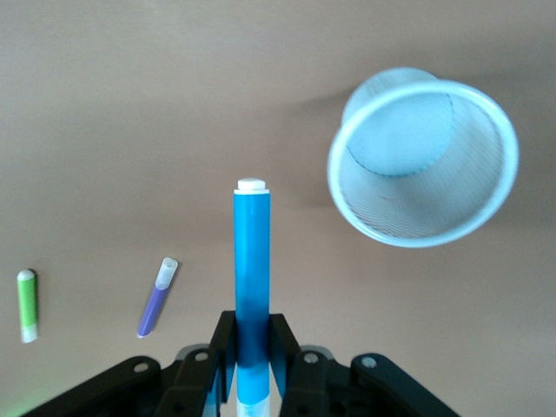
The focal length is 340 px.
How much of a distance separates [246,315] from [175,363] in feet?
0.111

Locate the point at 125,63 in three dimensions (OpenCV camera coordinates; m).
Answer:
(-0.126, -0.119, 0.271)

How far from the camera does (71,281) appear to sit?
1.332 feet

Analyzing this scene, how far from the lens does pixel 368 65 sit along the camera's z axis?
24.1 centimetres

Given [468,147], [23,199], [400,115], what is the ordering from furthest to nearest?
[23,199] > [400,115] > [468,147]

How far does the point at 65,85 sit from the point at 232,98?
5.91 inches

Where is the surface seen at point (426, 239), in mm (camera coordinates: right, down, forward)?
(83, 17, 190)

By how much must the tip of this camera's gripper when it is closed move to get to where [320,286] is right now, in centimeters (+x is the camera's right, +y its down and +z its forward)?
(5.1, 1.8, 17.8)

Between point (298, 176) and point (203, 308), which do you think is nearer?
point (298, 176)

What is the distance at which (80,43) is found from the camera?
270 millimetres

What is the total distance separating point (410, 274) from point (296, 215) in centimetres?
12.1

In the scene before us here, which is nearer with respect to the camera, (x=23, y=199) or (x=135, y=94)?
(x=135, y=94)

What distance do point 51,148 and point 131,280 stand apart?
0.533ft

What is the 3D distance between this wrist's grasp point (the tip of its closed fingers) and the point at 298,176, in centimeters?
15.7

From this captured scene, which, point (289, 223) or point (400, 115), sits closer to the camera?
point (400, 115)

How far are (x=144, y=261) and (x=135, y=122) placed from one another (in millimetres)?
154

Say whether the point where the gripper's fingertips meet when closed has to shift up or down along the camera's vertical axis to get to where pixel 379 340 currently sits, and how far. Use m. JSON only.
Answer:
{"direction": "down", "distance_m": 0.082}

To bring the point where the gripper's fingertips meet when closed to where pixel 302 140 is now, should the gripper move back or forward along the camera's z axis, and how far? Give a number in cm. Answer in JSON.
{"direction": "forward", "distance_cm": 11.1}

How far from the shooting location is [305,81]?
0.253m

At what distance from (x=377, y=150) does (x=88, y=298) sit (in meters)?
0.383

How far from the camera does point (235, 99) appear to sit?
0.269 meters

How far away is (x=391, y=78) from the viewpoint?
8.83 inches

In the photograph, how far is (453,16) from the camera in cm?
21.8

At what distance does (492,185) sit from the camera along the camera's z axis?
17.5 cm

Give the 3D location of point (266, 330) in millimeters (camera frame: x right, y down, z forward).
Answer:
(-6, 53, 147)

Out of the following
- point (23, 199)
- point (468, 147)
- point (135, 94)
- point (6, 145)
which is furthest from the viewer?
point (23, 199)

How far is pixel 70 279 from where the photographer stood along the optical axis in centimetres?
40.4
